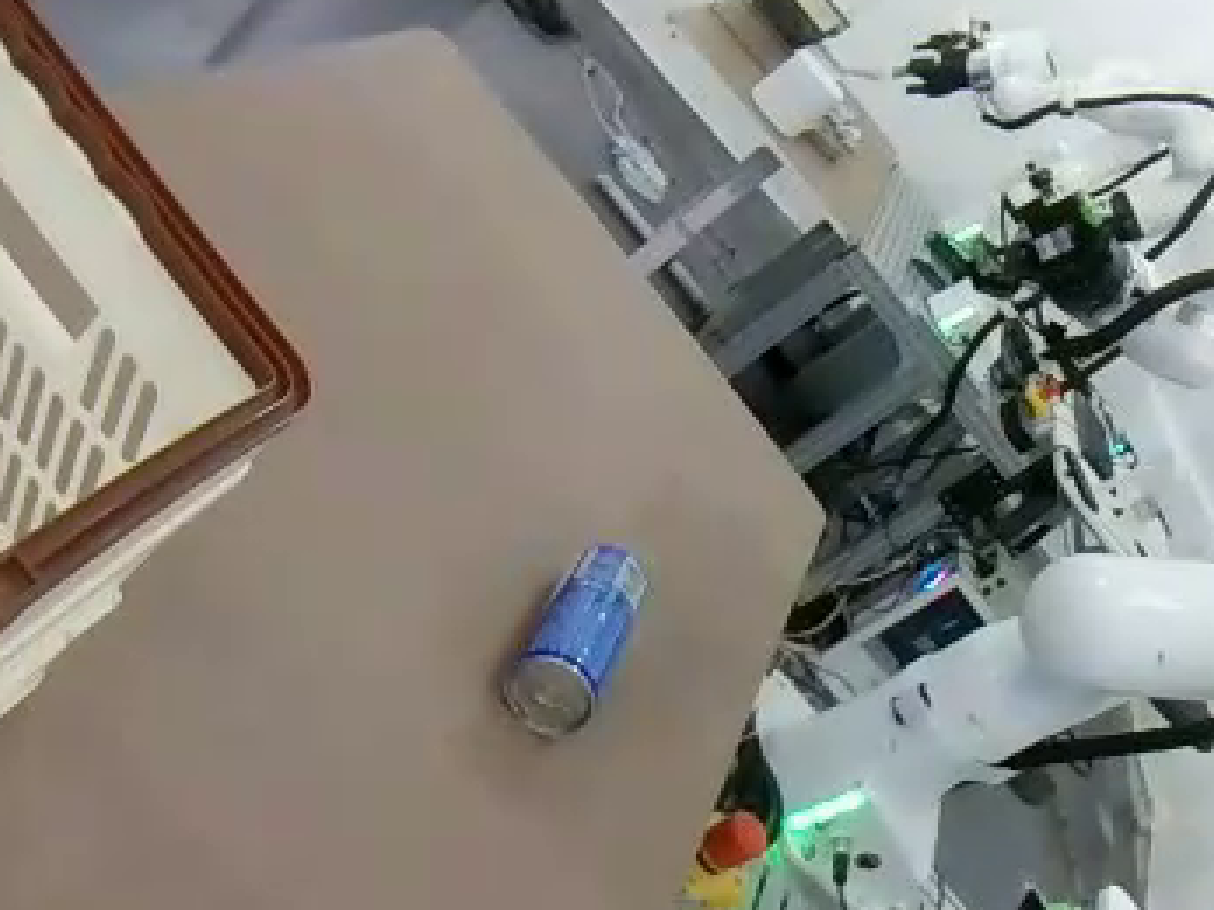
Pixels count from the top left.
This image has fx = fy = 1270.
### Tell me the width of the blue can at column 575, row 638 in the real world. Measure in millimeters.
56 millimeters

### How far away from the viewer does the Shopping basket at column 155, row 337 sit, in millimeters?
367 millimeters

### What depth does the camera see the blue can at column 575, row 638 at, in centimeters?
70 centimeters

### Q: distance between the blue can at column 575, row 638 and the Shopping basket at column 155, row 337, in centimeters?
36 centimeters

